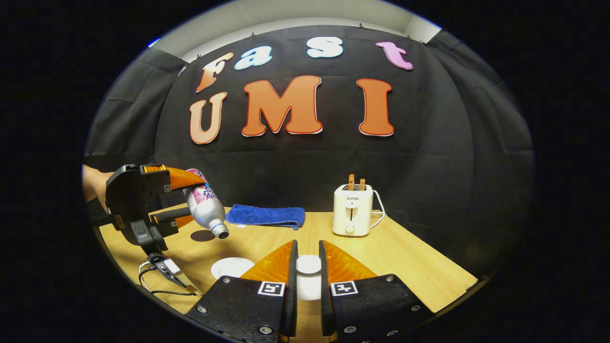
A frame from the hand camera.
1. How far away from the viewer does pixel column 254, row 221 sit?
~56.0 centimetres.
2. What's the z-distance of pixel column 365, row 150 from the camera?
~59.3 centimetres.
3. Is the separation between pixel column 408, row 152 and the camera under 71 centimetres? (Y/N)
Y.
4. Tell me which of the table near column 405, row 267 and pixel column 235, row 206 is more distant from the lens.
Pixel column 235, row 206.
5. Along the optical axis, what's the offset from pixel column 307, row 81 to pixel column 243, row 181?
~12.6 centimetres.
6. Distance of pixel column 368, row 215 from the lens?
~41.5 centimetres.
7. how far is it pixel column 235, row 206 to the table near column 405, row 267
~71.5 centimetres.
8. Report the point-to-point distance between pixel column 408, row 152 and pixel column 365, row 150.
~19.9 centimetres.
